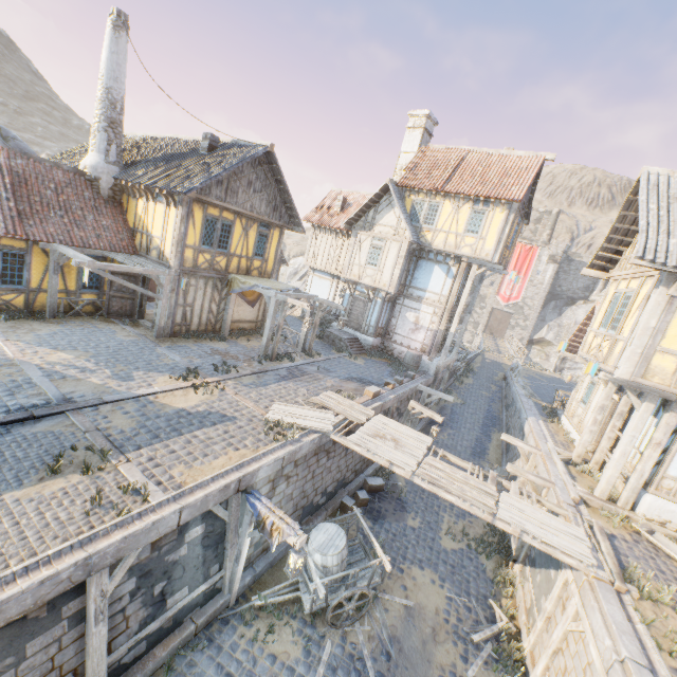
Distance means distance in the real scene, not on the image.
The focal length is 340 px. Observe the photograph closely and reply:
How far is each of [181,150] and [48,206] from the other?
608 centimetres

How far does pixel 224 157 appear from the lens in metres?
14.2

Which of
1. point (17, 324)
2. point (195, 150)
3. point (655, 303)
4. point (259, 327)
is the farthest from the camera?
point (259, 327)

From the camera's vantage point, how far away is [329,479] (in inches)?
453

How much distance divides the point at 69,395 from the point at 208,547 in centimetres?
534

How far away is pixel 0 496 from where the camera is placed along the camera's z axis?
5.60 meters

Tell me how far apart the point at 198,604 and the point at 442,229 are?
18576 mm

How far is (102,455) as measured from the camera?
691 centimetres

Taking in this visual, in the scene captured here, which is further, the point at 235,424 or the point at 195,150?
the point at 195,150

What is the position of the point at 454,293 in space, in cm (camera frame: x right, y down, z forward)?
(647, -251, 1892)

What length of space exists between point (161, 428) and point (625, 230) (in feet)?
51.0

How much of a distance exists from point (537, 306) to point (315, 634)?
50.1 m

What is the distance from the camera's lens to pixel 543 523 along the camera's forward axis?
328 inches

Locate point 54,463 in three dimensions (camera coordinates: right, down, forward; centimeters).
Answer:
(-549, 242, 654)

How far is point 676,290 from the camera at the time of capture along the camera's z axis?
8586 millimetres

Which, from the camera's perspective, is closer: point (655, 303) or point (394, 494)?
point (655, 303)

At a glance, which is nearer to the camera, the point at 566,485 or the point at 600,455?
the point at 566,485

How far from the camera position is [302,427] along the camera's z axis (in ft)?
33.6

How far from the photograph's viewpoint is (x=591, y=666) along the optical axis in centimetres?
630

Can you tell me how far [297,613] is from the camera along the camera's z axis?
8266 millimetres

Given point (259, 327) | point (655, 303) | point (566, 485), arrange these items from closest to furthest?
point (655, 303) → point (566, 485) → point (259, 327)

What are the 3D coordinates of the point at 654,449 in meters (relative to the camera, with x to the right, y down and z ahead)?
(9.03, 3.16, 9.68)

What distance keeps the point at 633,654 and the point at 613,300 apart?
9.82m
